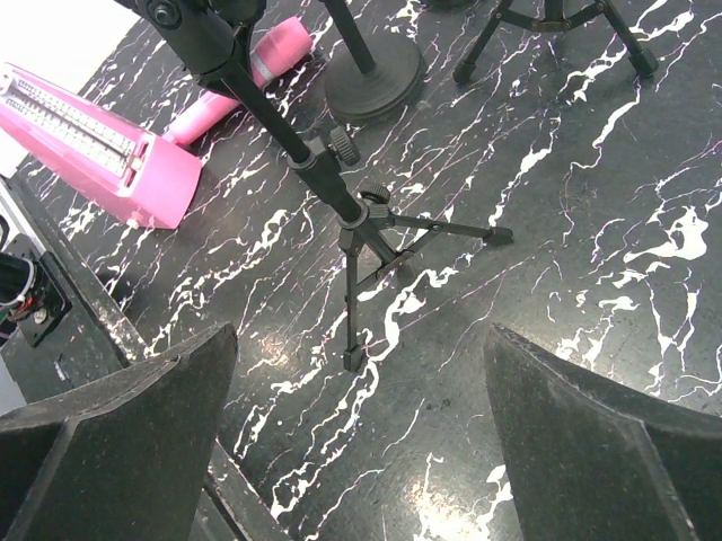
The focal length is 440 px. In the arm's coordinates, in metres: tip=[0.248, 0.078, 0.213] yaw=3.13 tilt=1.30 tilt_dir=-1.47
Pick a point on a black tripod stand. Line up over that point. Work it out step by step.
Black tripod stand: pixel (555, 21)
Where the gripper would land: (465, 406)
Offset right in the image ≈ 0.111 m
Offset up in the image ≈ 0.306 m
Image right, in the arm's axes = (cos(yaw), sin(yaw)) = (cos(3.13), sin(3.13)) = (-1.000, 0.012)
Image up, in the arm's axes = (-sin(yaw), cos(yaw)) = (-0.012, -1.000)
Move = offset right * image right + offset up * image up = 0.111 * (-1.000, 0.012) + 0.306 * (-0.012, -1.000) = (-0.115, -0.305) m
Target = tip + move = (0.248, 0.078) + (-0.115, -0.305) = (0.133, -0.227) m
Distance to move = sqrt((-0.115)^2 + (-0.305)^2) = 0.326 m
Lined up before moving (within 0.02 m)? 0.326 >= 0.02, so no
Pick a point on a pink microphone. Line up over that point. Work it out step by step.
Pink microphone: pixel (287, 42)
Where the gripper would land: (465, 406)
Offset right in the image ≈ -0.153 m
Offset up in the image ≈ 0.394 m
Image right, in the arm's axes = (cos(yaw), sin(yaw)) = (cos(3.13), sin(3.13)) = (-1.000, 0.012)
Image up, in the arm's axes = (-sin(yaw), cos(yaw)) = (-0.012, -1.000)
Move = offset right * image right + offset up * image up = -0.153 * (-1.000, 0.012) + 0.394 * (-0.012, -1.000) = (0.148, -0.396) m
Target = tip + move = (0.248, 0.078) + (0.148, -0.396) = (0.396, -0.318) m
Distance to move = sqrt(0.148^2 + (-0.396)^2) = 0.423 m
Lined up before moving (within 0.02 m)? 0.423 >= 0.02, so no
